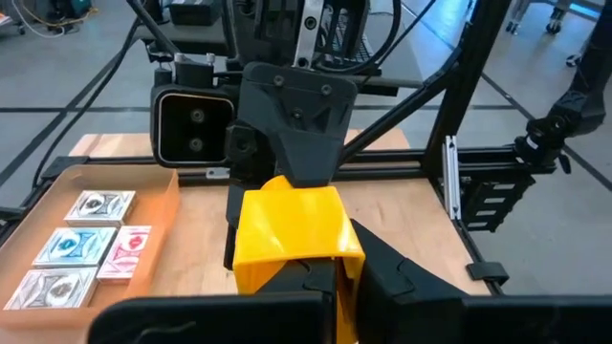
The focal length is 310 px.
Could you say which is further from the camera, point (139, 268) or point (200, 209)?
point (200, 209)

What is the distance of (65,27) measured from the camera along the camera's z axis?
359.0 centimetres

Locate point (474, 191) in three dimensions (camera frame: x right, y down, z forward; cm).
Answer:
(35.7, 3.5, 66.2)

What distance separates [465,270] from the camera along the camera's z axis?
1.567 ft

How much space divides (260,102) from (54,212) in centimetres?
52.0

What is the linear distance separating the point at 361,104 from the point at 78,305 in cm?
227.9

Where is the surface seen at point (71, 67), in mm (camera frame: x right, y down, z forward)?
(-2217, -1009, 2861)

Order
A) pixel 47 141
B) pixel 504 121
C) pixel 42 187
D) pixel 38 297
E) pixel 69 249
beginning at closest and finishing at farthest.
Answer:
pixel 38 297 < pixel 69 249 < pixel 42 187 < pixel 47 141 < pixel 504 121

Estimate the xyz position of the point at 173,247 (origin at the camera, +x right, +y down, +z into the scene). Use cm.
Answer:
(-21.2, 11.3, 48.4)

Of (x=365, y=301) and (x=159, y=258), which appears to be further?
(x=159, y=258)

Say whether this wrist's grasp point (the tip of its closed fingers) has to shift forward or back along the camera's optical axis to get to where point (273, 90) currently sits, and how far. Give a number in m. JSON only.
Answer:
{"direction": "forward", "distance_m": 0.045}

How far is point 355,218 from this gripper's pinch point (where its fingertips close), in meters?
0.448

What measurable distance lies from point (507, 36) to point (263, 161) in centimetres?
497.3

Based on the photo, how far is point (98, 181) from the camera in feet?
1.789

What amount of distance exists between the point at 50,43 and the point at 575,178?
482.4cm

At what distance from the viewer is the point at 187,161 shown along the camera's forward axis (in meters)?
0.196

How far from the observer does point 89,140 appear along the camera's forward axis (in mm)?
673

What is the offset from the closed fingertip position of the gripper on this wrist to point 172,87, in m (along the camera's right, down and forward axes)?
(-0.089, -0.070, 0.069)

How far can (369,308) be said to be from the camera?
7.0 cm

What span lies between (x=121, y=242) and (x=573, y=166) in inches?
102.13

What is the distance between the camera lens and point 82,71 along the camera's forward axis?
280.6 centimetres

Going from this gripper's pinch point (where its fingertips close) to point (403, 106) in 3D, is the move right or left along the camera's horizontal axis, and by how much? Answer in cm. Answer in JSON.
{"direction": "right", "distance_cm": 15.0}

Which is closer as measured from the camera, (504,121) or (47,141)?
(47,141)

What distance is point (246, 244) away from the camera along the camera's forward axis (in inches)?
3.35

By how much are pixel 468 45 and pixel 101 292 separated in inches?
24.99

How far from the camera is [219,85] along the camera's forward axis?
19.4cm

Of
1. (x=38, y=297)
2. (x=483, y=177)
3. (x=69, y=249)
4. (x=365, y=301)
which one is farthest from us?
(x=483, y=177)
